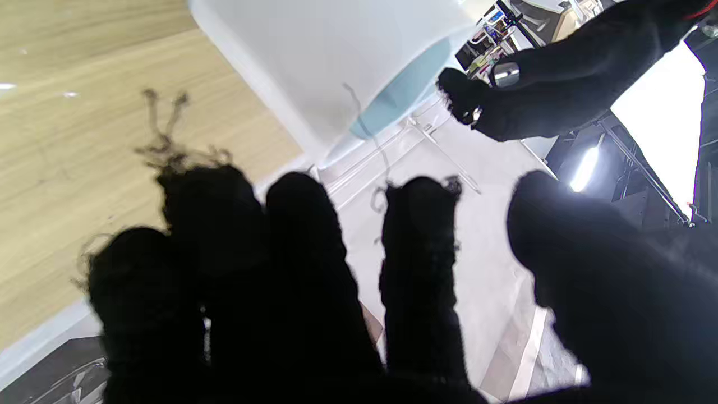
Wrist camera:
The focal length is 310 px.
Not the pixel distance, the real one: how far is the spot at 575,18 from the white holder cup at 336,62, in centimetres? 187.1 cm.
Judging from the image, how far is the spot at 627,47 from the spot at 544,330, in centimetres? 78.0 cm.
Judge whether the white holder cup at 336,62 lies more than 4.7 cm away from the camera. (Y/N) Y.
The spot at 286,145 is how far from the camera, in centimetres? 52.2 cm.
what is distance of the spot at 544,330 to the camera
Give it in centimetres. 77.4 cm.
